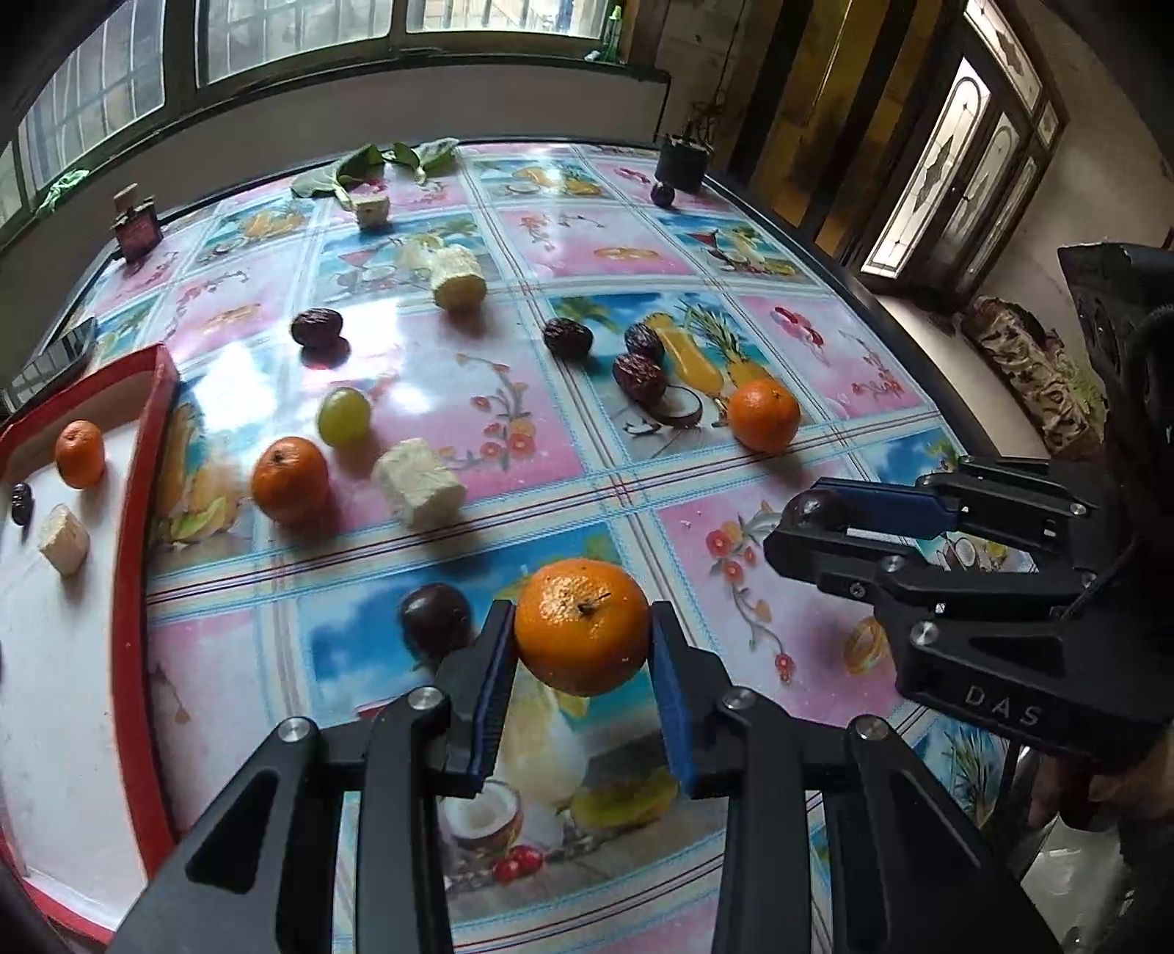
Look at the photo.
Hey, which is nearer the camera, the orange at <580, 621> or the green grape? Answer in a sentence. Between the green grape and the orange at <580, 621>, the nearer to the camera turns out to be the orange.
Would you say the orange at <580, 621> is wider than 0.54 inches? yes
